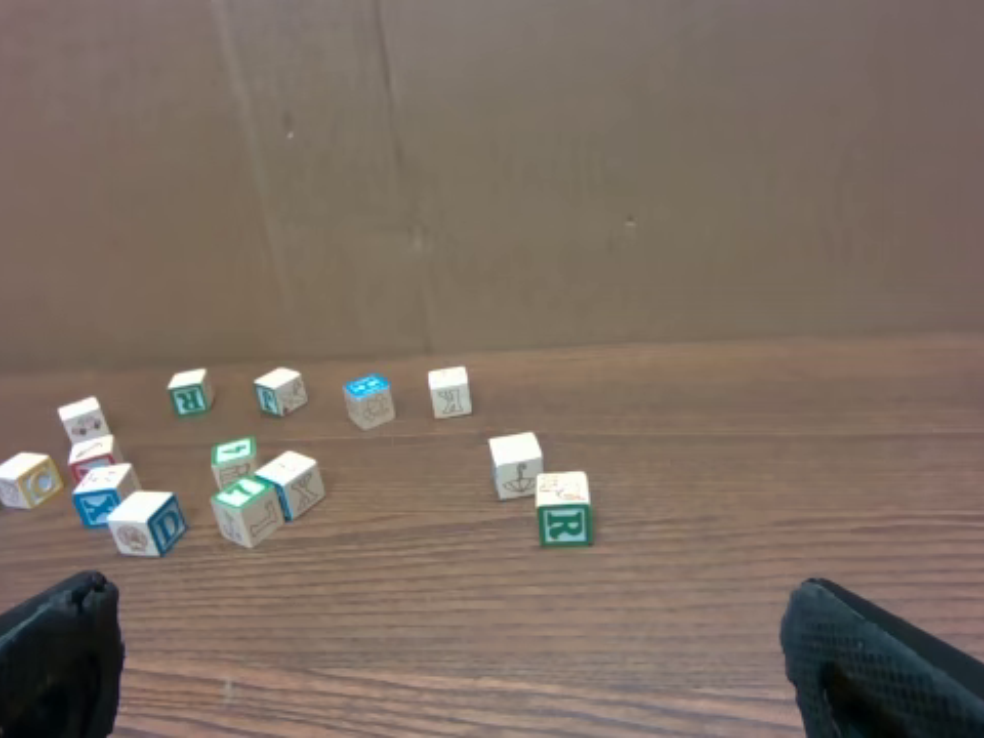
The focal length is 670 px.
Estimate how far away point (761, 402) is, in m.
0.49
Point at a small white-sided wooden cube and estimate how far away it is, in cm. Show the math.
Position in the image: (517, 452)
Edge pixels: (514, 436), (521, 495)
Span in the image = √((521 - 514)² + (495 - 436)²) = 59 px
True span ≈ 3.7 cm
Depth = focal length · true span / span in the image = 670 · 3.7 / 59 = 42.0 cm
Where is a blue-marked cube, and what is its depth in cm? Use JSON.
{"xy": [111, 482], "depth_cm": 45.3}
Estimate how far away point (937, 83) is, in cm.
49.7
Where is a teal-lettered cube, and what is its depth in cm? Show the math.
Position in the image: (562, 488)
Edge pixels: (561, 475), (566, 546)
Span in the image = √((566 - 561)² + (546 - 475)²) = 71 px
True span ≈ 4.0 cm
Depth = focal length · true span / span in the image = 670 · 4.0 / 71 = 37.7 cm
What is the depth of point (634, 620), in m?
0.32
